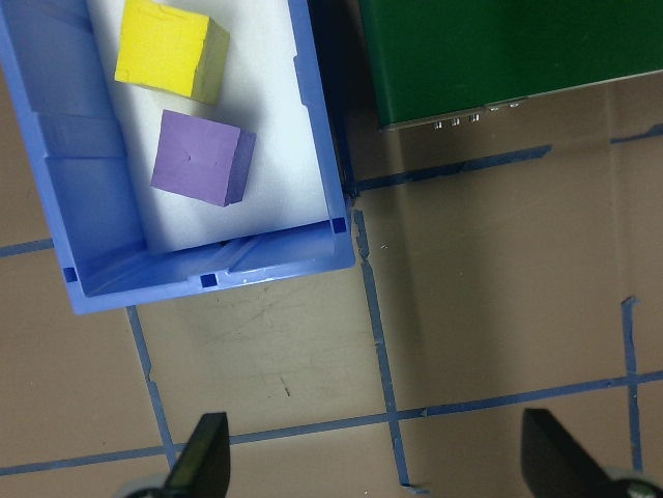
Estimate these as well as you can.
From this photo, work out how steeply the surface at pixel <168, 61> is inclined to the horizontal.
around 0°
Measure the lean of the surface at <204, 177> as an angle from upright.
around 89°
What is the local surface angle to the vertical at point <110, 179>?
around 3°
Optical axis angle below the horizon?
around 78°
